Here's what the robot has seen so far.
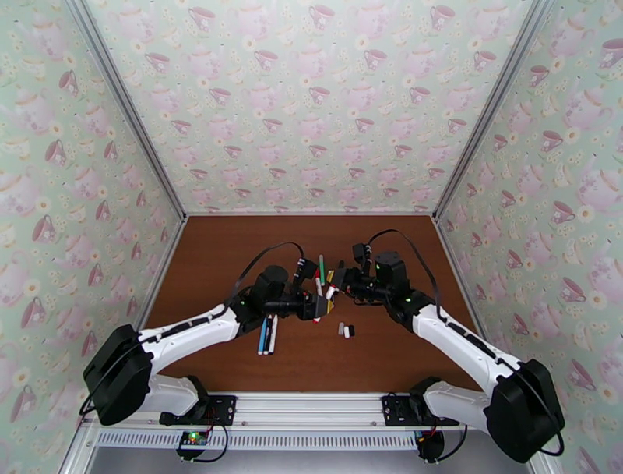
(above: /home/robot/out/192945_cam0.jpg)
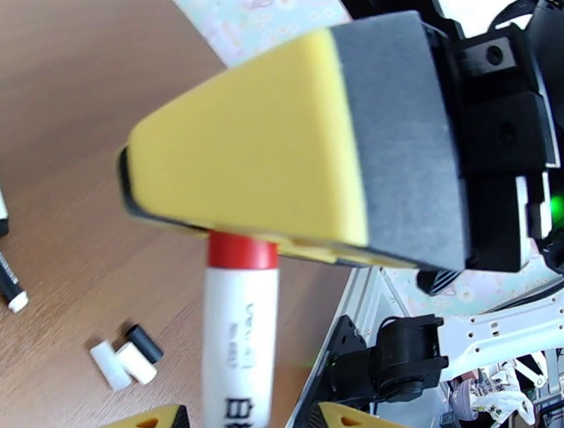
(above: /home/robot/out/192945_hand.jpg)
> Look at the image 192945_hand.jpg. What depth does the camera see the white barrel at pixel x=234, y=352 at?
~2.6 inches.
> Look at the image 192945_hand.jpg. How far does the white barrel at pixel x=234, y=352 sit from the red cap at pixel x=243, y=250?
~0.8 inches.
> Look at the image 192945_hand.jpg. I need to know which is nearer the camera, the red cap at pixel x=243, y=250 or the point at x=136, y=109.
The red cap at pixel x=243, y=250.
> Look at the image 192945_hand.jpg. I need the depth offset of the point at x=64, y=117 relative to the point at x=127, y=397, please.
~2.3 inches.
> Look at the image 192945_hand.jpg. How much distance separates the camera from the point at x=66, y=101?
~11.4 inches.
